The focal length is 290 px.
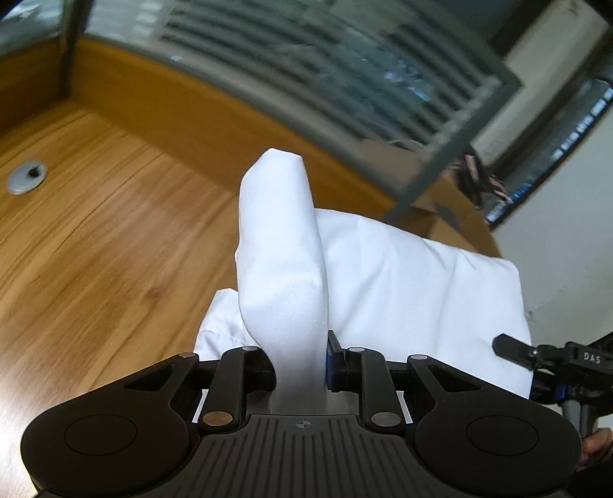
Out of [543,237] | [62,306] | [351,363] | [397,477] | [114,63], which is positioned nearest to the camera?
[397,477]

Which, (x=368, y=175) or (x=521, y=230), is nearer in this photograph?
(x=368, y=175)

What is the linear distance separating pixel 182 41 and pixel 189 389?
0.390 meters

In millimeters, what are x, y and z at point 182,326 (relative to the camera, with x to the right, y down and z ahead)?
(-111, 59, 237)

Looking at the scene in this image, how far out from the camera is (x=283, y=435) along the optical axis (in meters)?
0.055

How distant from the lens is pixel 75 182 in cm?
24.6

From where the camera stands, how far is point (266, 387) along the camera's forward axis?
104mm

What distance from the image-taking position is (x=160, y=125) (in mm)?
332

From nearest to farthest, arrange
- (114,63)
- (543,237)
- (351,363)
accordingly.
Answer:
(351,363) < (114,63) < (543,237)

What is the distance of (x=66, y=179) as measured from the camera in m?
0.240

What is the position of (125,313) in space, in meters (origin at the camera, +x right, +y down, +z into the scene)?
(-0.158, 0.046, 0.212)

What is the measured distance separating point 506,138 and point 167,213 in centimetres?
114.9

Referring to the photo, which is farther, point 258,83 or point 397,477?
point 258,83

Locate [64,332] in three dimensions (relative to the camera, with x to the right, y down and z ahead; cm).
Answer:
(-20.1, 6.0, 16.9)

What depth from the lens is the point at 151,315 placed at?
8.90 inches

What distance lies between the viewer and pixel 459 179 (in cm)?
73.0

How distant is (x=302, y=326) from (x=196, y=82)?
33.5 centimetres

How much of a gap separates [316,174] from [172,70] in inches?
9.58

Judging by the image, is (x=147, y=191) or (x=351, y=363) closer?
(x=351, y=363)

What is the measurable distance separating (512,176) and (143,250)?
1151 mm

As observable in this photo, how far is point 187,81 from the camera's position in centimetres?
29.1

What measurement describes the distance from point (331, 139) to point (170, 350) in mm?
286

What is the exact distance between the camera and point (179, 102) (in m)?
0.310
